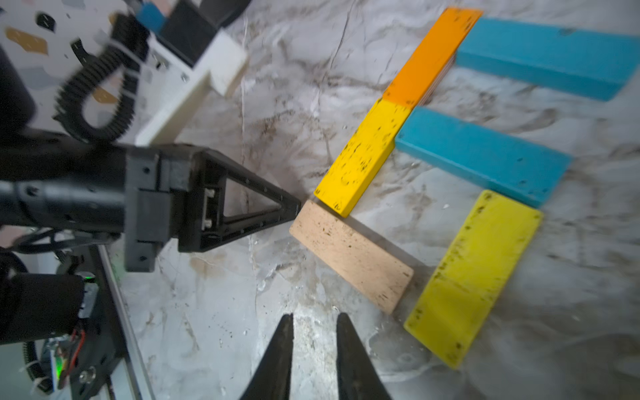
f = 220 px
camera-to-surface at (196, 201) distance = 15 centimeters.
camera range to the surface at (71, 319) = 25 centimeters.
farther from viewpoint the surface at (93, 285) vs the pale plank @ (351, 256) = The surface at (93, 285).
farthest of the surface at (165, 357) and the surface at (548, 38) = The surface at (165, 357).
the surface at (113, 52) camera range = 13 centimeters.
Distance (the surface at (165, 357), the pale plank @ (351, 256)) = 20 centimeters.
